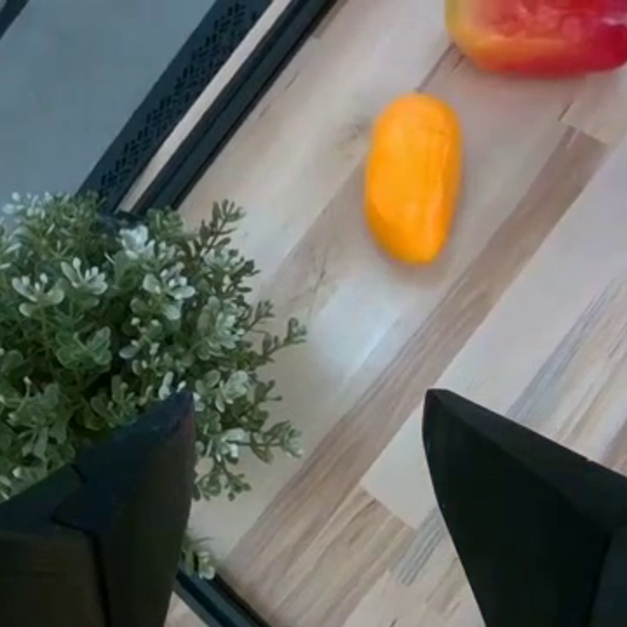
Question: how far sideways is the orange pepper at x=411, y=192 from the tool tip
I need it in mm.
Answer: 82 mm right

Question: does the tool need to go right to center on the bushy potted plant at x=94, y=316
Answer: no

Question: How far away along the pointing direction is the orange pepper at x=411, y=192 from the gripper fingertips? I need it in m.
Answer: 0.248 m

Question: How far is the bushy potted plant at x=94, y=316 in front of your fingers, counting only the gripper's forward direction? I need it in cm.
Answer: 11.3 cm

